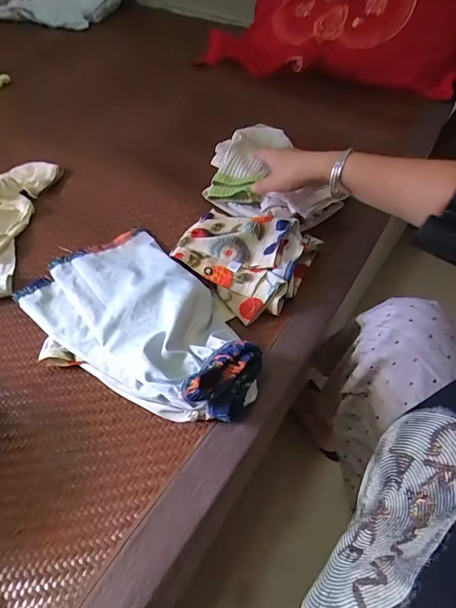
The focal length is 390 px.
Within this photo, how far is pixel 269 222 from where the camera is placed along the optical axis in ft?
1.960

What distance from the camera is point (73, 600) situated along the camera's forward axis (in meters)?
0.324

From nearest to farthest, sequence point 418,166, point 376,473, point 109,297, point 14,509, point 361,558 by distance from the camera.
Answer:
1. point 361,558
2. point 376,473
3. point 14,509
4. point 418,166
5. point 109,297

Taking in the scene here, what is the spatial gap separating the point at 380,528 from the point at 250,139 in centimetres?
60.0

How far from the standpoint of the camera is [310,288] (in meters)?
0.574

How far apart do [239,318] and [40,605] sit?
0.353m

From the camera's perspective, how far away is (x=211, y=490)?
372 millimetres

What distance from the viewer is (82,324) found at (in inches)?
19.83

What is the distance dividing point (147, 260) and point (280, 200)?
22.4cm

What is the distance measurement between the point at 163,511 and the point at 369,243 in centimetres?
50.3

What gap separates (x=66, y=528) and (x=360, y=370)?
0.354m

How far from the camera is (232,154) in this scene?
66.0 centimetres

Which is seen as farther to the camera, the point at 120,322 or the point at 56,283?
the point at 56,283

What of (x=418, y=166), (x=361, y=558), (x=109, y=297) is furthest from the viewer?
(x=109, y=297)

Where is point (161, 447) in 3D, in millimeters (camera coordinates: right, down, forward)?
(-70, 152, 413)

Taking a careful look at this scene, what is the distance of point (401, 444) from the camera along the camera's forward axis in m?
0.300

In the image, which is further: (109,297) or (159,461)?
(109,297)

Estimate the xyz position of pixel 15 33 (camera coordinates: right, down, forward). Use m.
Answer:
(-0.637, -0.813, 1.171)

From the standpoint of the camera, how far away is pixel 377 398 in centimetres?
46.8

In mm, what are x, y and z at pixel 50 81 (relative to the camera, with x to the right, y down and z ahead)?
(-462, -581, 1016)

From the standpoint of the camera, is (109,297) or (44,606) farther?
(109,297)

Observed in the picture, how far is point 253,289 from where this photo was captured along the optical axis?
53.3 cm

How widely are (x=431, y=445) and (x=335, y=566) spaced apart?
0.345ft
